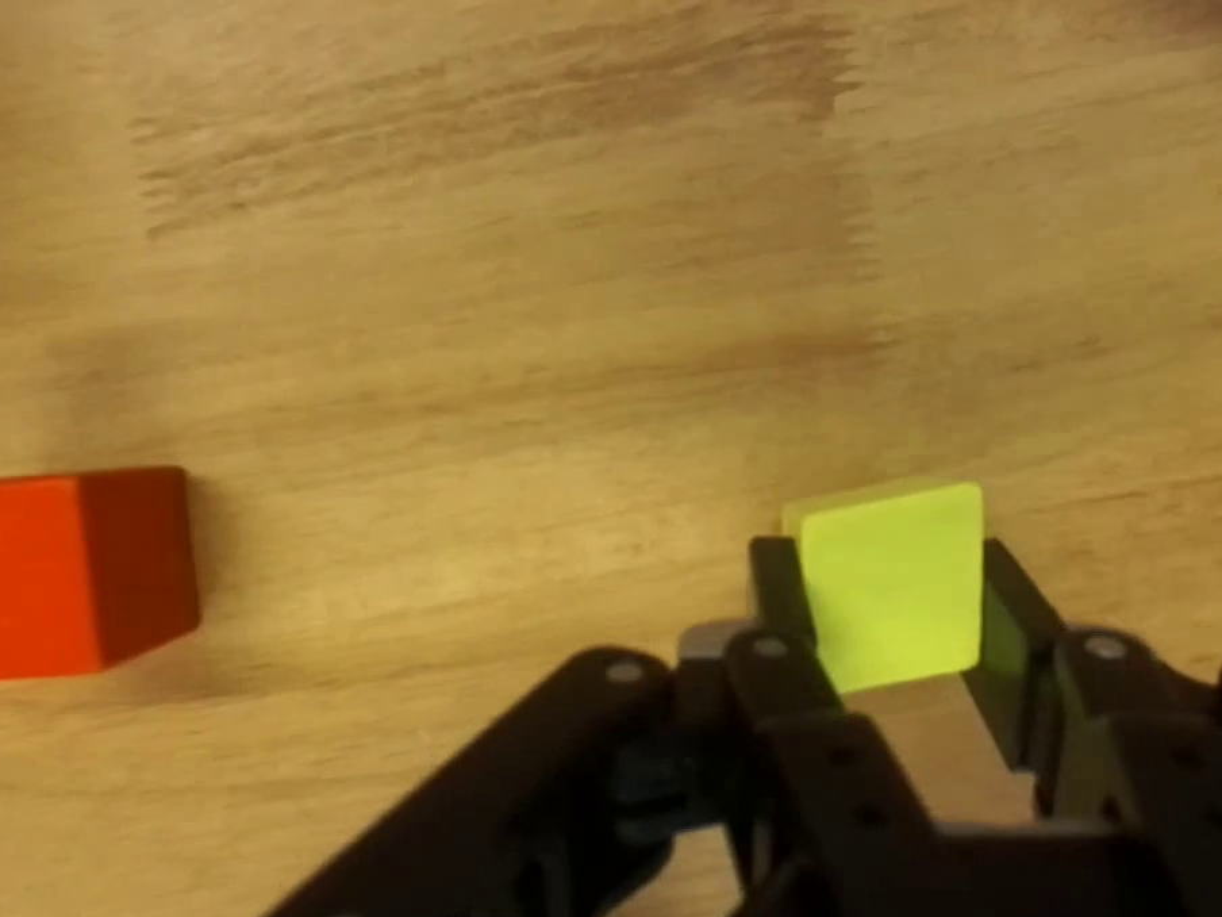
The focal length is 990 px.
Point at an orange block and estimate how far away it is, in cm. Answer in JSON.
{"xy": [52, 552], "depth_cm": 15.8}
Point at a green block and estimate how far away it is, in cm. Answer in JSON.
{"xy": [887, 536], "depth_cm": 15.6}
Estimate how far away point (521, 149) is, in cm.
18.5
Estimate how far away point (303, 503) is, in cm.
19.1
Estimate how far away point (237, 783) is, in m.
0.195
